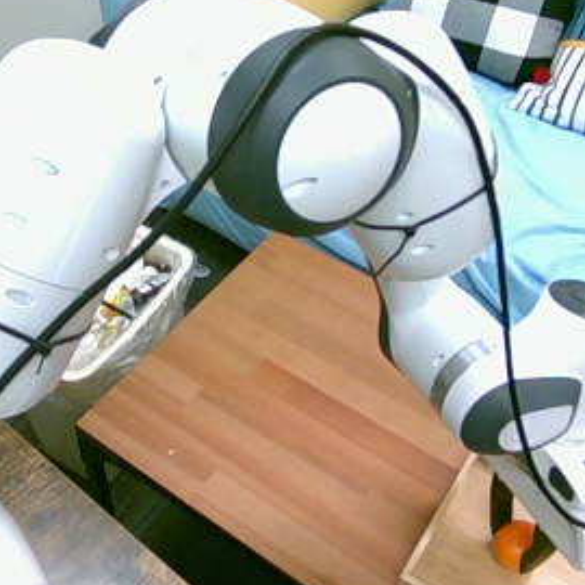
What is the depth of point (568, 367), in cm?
70.0
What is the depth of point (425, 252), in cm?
54.3
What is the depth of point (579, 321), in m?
0.70
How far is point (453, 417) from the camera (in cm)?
72.0
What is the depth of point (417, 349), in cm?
75.1
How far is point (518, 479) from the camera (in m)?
0.85
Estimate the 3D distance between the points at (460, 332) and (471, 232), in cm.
22.7
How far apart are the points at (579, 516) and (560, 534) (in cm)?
5.3
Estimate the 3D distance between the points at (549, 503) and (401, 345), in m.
0.22
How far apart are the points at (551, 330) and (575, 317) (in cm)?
2.1
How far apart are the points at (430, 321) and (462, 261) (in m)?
0.22
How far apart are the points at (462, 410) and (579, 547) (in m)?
0.20
